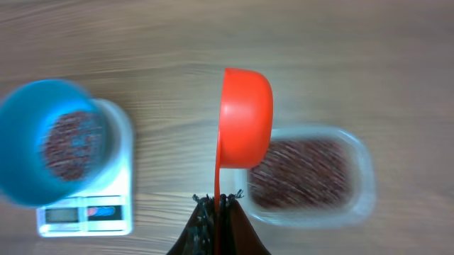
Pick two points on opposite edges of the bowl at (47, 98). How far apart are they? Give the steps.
Physical span ≈ 16.5 cm
Edges: (53, 79), (53, 202)
Apparent span = 202 − 79 = 123 px
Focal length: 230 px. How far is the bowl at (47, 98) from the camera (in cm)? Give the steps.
Distance = focal length × physical span ÷ apparent span = 230 × 16.5 ÷ 123 = 30.9 cm
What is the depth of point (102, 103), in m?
0.376
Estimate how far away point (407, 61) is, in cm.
36.1
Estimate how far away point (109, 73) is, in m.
0.419
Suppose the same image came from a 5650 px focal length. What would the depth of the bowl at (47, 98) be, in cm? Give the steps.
Distance = focal length × physical span ÷ apparent span = 5650 × 16.5 ÷ 123 = 757.9 cm
